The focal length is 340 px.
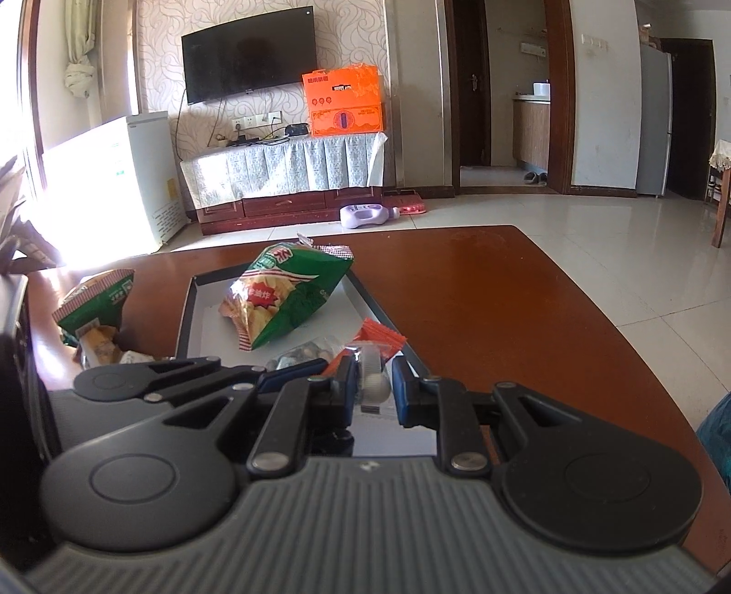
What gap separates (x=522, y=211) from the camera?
2.025 metres

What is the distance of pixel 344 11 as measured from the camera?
66.92 inches

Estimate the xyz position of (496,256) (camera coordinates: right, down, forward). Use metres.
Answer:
(0.170, -0.032, 0.441)

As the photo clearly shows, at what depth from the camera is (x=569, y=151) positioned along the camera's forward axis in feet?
7.202

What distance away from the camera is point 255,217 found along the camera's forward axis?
196.3 cm

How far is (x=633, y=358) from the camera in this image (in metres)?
0.240

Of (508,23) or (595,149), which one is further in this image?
(508,23)

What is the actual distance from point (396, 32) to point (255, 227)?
1.573 m

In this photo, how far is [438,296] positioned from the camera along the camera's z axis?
0.365 m

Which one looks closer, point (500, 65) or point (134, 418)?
point (134, 418)

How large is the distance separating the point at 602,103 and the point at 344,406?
9.919ft

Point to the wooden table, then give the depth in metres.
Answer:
[502, 297], 0.354 metres

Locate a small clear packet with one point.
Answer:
(373, 376)

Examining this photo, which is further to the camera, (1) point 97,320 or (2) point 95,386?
(1) point 97,320

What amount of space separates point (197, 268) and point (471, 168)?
10.412 feet

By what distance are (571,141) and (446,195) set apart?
3.785 ft

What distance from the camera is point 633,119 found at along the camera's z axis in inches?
79.11

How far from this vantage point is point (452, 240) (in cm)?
49.6

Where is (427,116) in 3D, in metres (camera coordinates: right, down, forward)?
(0.375, -1.098, 2.062)
